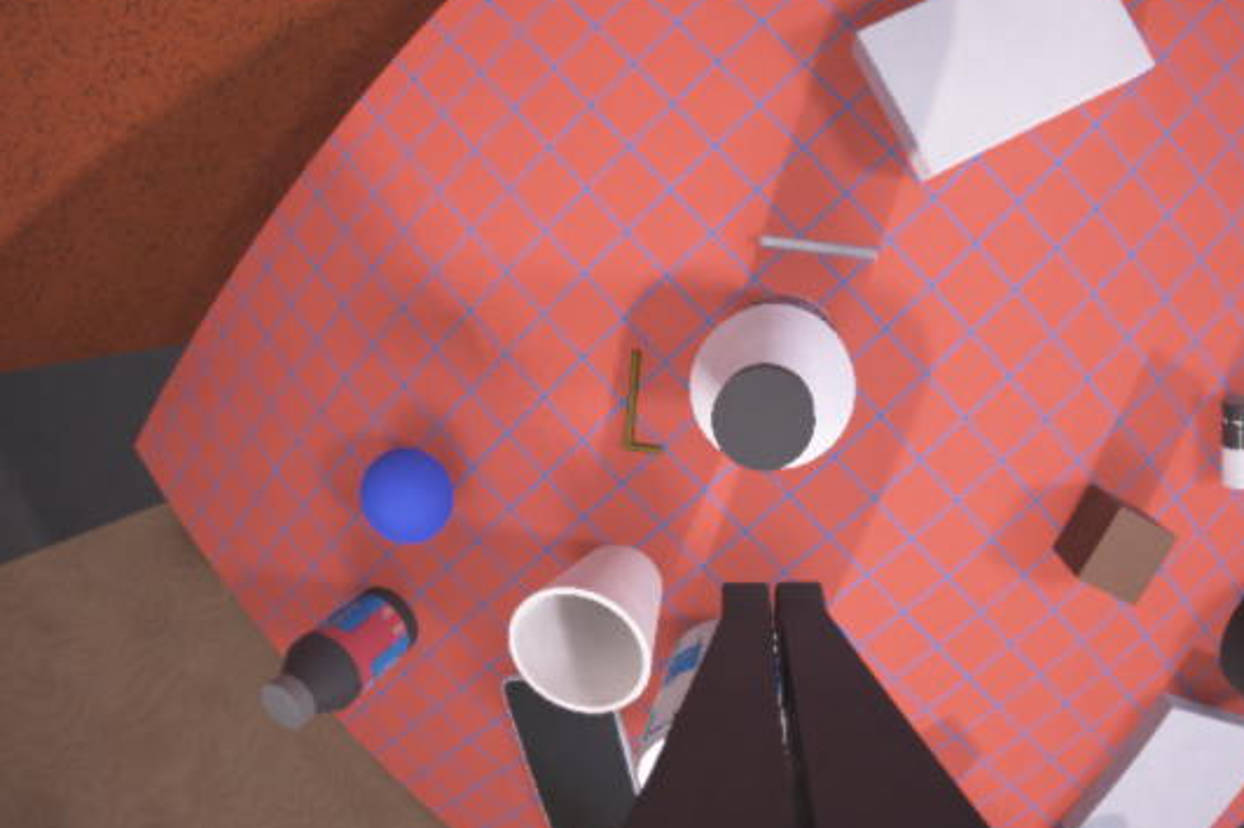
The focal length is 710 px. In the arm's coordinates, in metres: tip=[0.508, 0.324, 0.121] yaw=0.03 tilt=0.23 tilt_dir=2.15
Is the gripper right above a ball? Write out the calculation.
Ball: pixel (405, 494)
Spot straight below the gripper: (788, 454)
Error right in the picture ≈ -0.205 m
Error up in the picture ≈ -0.062 m
Picture right, in the arm's axes = (cos(yaw), sin(yaw)) = (cos(0.03), sin(0.03)) = (1.000, 0.030)
Picture up, in the arm's axes = (-sin(yaw), cos(yaw)) = (-0.030, 1.000)
Move = error right × picture right + error up × picture up = -0.205 × (1.000, 0.030) + (-0.062) × (-0.030, 1.000) = (-0.203, -0.068) m
Target = tip + move = (0.508, 0.324) + (-0.203, -0.068) = (0.305, 0.256) m
Length of the move = √((-0.203)² + (-0.068)²) = 0.214 m
Lined up (within 0.02 m)? 0.214 ≥ 0.02, so no
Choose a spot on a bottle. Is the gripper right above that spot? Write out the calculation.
Bottle: pixel (770, 396)
Spot straight below the gripper: (788, 454)
Error right in the picture ≈ -0.005 m
Error up in the picture ≈ 0.025 m
Picture right, in the arm's axes = (cos(yaw), sin(yaw)) = (cos(0.03), sin(0.03)) = (1.000, 0.030)
Picture up, in the arm's axes = (-sin(yaw), cos(yaw)) = (-0.030, 1.000)
Move = error right × picture right + error up × picture up = -0.005 × (1.000, 0.030) + 0.025 × (-0.030, 1.000) = (-0.006, 0.025) m
Target = tip + move = (0.508, 0.324) + (-0.006, 0.025) = (0.502, 0.349) m
Length of the move = √((-0.006)² + 0.025²) = 0.026 m
Lined up (within 0.02 m)? 0.026 ≥ 0.02, so no
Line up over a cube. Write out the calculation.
Cube: pixel (1114, 546)
Spot straight below the gripper: (788, 454)
Error right in the picture ≈ 0.171 m
Error up in the picture ≈ -0.076 m
Picture right, in the arm's axes = (cos(yaw), sin(yaw)) = (cos(0.03), sin(0.03)) = (1.000, 0.030)
Picture up, in the arm's axes = (-sin(yaw), cos(yaw)) = (-0.030, 1.000)
Move = error right × picture right + error up × picture up = 0.171 × (1.000, 0.030) + (-0.076) × (-0.030, 1.000) = (0.173, -0.071) m
Target = tip + move = (0.508, 0.324) + (0.173, -0.071) = (0.681, 0.253) m
Length of the move = √(0.173² + (-0.071)²) = 0.187 m
Lined up to begin with (within 0.02 m)? 0.187 ≥ 0.02, so no
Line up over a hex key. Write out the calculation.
Hex key: pixel (632, 410)
Spot straight below the gripper: (788, 454)
Error right in the picture ≈ -0.088 m
Error up in the picture ≈ -0.016 m (measured parallel to the ground, though from here the point appears above the landing spot)
Picture right, in the arm's axes = (cos(yaw), sin(yaw)) = (cos(0.03), sin(0.03)) = (1.000, 0.030)
Picture up, in the arm's axes = (-sin(yaw), cos(yaw)) = (-0.030, 1.000)
Move = error right × picture right + error up × picture up = -0.088 × (1.000, 0.030) + (-0.016) × (-0.030, 1.000) = (-0.088, -0.019) m
Target = tip + move = (0.508, 0.324) + (-0.088, -0.019) = (0.420, 0.305) m
Length of the move = √((-0.088)² + (-0.019)²) = 0.090 m
Lined up to begin with (within 0.02 m)? 0.090 ≥ 0.02, so no
